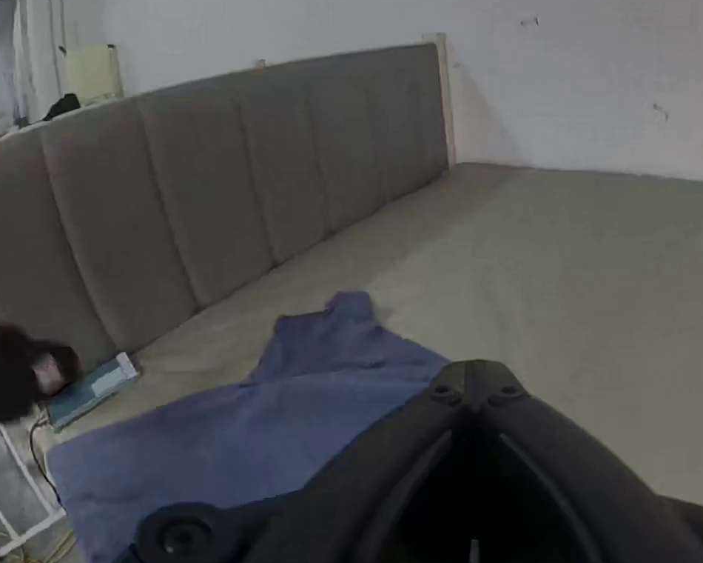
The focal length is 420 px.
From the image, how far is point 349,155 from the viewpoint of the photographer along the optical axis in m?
0.846

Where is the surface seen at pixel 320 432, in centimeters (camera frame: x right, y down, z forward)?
(-3.8, 15.6, 42.9)

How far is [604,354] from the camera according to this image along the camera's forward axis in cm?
40.8

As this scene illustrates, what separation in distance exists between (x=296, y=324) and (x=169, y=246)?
0.763 feet

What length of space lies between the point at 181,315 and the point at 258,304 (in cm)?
13.1

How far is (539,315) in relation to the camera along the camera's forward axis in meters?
0.499

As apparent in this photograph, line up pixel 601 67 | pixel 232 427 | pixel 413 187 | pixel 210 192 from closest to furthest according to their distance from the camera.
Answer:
pixel 232 427
pixel 210 192
pixel 601 67
pixel 413 187

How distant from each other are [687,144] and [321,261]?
0.843 m

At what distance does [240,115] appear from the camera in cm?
65.3

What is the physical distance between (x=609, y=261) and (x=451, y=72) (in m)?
0.744

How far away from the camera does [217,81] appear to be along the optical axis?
615 millimetres

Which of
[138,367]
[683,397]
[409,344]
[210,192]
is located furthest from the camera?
[210,192]

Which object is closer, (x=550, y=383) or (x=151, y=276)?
(x=550, y=383)

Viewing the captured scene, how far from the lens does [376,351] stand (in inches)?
20.20

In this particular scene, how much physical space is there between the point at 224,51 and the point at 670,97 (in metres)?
1.831

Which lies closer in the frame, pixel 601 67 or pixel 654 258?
pixel 654 258

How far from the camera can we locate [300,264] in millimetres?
777

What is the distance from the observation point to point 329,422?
438 millimetres

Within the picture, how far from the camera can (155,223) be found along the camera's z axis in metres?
0.604

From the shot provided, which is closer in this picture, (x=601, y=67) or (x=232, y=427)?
(x=232, y=427)

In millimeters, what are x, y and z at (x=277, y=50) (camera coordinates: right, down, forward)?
(-338, -871, 1488)

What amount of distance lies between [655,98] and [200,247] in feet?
3.208

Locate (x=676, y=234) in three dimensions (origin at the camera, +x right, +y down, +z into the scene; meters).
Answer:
(0.540, -0.058, 0.556)
